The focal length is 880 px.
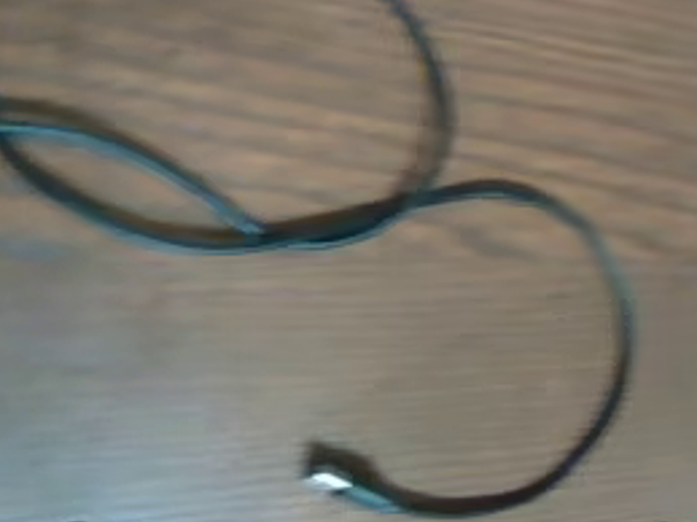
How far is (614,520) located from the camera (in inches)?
14.88

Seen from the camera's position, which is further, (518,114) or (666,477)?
(666,477)

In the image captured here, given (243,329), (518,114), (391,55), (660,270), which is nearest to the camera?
(243,329)

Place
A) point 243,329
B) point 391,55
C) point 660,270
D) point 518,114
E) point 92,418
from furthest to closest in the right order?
point 660,270 → point 518,114 → point 391,55 → point 243,329 → point 92,418

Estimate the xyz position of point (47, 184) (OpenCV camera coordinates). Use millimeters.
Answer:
(-97, -25, 285)

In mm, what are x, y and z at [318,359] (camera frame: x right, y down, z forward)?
(-11, 36, 322)

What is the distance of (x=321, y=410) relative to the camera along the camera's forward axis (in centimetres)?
32.3

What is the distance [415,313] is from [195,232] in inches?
3.59

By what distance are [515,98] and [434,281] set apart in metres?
0.08

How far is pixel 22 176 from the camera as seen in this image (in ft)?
0.93

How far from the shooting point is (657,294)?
1.269 ft

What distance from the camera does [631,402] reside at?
0.38 meters

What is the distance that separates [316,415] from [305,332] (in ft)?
0.10

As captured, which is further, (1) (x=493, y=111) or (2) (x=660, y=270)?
(2) (x=660, y=270)

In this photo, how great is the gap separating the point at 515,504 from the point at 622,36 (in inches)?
8.12

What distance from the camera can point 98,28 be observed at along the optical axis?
29.1cm

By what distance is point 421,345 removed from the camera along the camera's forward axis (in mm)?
340

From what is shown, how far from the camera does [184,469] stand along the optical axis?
0.993 ft

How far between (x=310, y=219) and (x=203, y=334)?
0.06m

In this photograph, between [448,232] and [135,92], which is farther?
[448,232]

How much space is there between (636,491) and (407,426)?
121 millimetres

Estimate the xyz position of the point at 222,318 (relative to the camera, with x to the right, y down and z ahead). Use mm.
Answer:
(-44, 20, 308)

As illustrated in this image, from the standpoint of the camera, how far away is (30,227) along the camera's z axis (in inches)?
11.13
